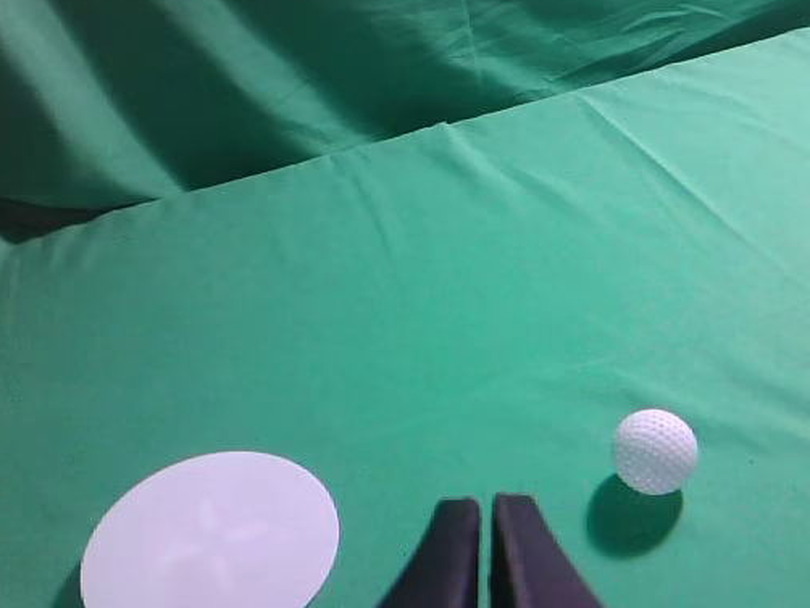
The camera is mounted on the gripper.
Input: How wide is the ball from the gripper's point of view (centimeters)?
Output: 3.7
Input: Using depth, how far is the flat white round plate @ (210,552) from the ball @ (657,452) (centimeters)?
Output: 21.9
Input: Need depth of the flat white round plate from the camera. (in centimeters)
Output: 38.7
